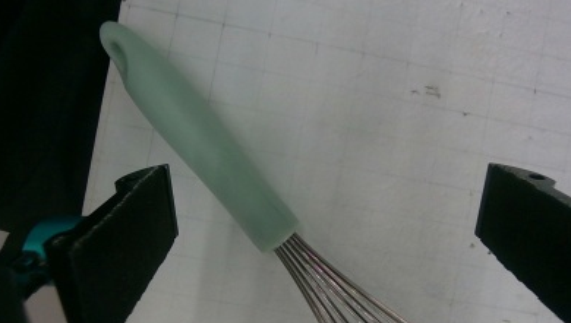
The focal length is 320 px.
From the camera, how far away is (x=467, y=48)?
16.0 cm

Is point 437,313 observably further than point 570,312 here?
Yes

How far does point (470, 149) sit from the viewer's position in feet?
0.525

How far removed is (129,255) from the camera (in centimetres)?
7.3

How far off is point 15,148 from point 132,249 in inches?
10.23

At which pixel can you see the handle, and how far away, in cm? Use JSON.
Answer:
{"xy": [201, 142], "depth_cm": 14.5}

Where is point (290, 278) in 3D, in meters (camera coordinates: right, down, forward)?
(0.003, 0.058, 0.157)

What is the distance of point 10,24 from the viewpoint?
24.2 cm

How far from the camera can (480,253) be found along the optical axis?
160 millimetres

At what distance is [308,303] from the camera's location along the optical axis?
0.157 meters

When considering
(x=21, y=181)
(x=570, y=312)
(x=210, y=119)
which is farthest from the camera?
(x=21, y=181)

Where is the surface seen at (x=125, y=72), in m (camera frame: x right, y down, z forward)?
(-0.072, -0.040, 0.144)

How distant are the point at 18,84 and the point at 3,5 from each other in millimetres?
56

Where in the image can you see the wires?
[340,298]

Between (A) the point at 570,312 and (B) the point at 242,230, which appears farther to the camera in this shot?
(B) the point at 242,230

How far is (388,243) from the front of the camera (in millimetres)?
158

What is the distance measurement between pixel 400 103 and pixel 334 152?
0.042 m

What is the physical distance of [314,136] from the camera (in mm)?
157

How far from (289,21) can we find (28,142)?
23.8cm
